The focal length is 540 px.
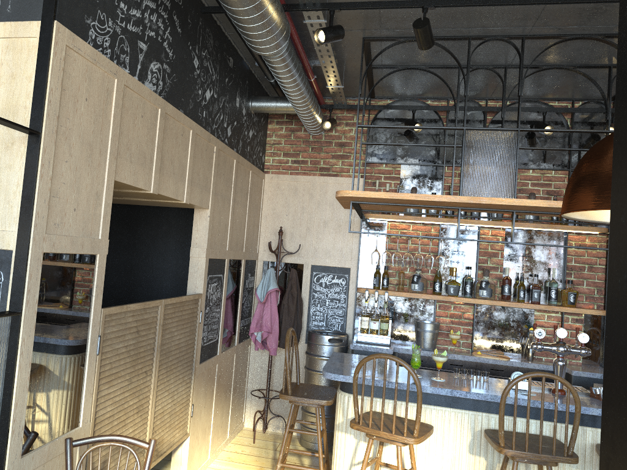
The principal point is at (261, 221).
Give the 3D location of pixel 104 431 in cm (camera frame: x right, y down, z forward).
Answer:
(-76, 102, 262)

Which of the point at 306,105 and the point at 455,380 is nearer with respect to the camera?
the point at 455,380

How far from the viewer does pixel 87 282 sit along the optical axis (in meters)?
2.38

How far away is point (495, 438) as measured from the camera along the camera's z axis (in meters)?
3.12

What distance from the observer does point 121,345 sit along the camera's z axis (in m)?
2.74

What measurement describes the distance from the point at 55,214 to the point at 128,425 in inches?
53.0

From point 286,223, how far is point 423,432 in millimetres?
2654

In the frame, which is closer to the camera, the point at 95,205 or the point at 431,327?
the point at 95,205

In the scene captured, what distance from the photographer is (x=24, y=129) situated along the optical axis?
6.31ft

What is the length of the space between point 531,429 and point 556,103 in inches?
119

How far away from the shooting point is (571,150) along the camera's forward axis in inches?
159

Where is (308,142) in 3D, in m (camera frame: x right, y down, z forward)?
(0.46, -0.78, 5.41)

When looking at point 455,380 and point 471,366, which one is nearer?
point 455,380

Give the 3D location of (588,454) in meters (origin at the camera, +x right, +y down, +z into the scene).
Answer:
(1.95, 1.39, 3.22)

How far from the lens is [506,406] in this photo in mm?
3355

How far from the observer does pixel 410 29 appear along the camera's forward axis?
3688mm

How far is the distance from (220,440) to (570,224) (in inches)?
142

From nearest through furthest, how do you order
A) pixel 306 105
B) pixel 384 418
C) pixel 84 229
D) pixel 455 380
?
1. pixel 84 229
2. pixel 384 418
3. pixel 455 380
4. pixel 306 105

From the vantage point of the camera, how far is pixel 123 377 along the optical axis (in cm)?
278

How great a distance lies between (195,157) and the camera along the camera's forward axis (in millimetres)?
3555

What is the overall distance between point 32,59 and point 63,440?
1.56m

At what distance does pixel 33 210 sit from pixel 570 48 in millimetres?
3685

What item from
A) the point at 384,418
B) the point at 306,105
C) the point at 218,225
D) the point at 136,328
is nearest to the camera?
the point at 136,328
